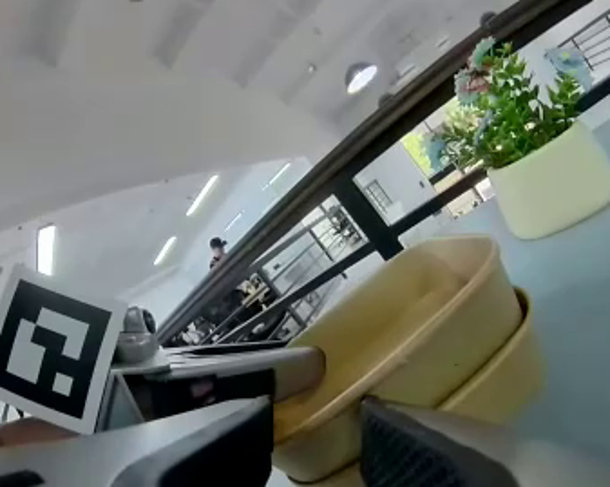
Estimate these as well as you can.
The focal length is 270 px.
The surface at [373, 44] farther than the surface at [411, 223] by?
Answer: 4.33 m.
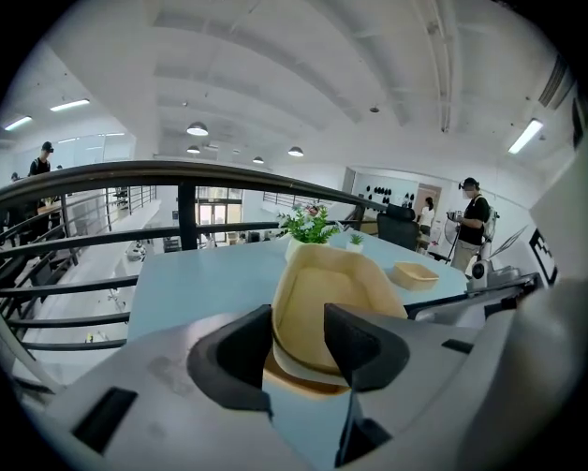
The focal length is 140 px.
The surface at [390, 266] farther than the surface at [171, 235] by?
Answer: 0.07 m.
